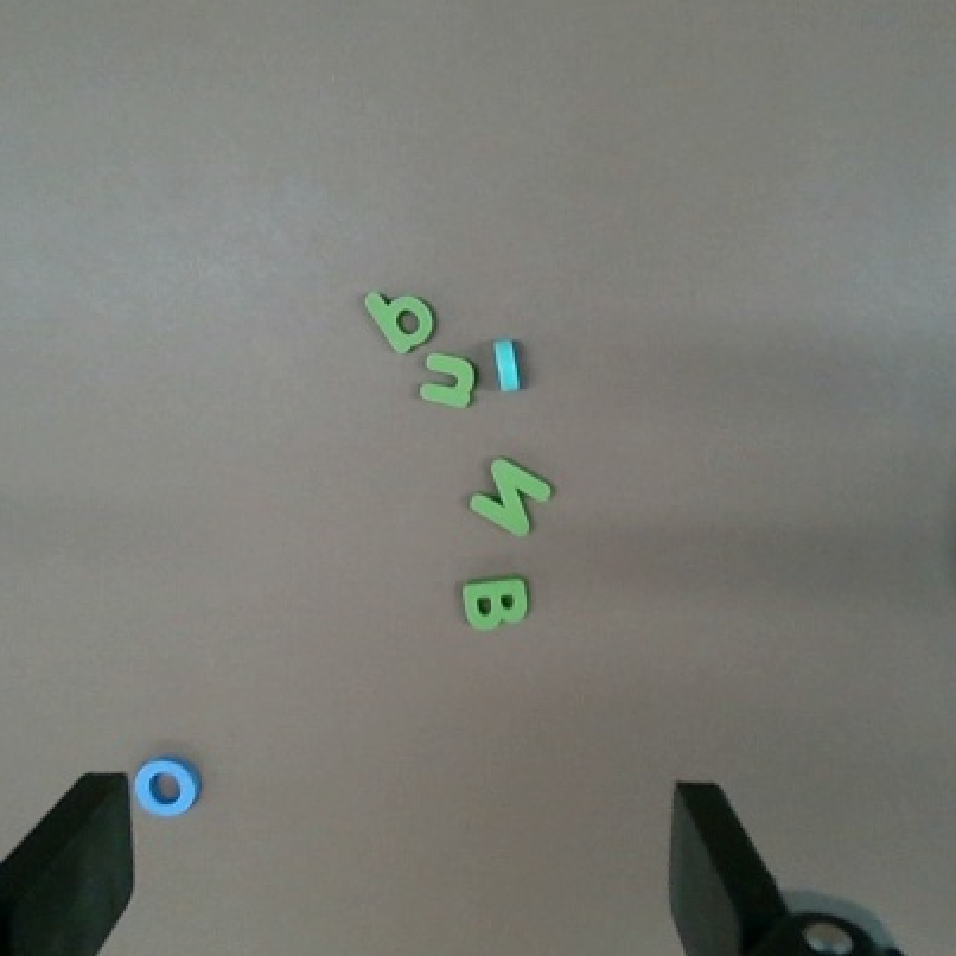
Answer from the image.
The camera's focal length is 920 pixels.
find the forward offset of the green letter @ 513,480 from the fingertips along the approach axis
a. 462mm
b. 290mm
b. 290mm
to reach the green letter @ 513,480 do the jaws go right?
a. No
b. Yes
b. Yes
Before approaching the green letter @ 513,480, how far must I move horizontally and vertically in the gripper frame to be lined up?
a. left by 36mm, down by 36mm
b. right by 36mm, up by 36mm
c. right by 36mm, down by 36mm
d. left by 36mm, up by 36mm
b. right by 36mm, up by 36mm
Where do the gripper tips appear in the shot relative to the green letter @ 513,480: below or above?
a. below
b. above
a. below
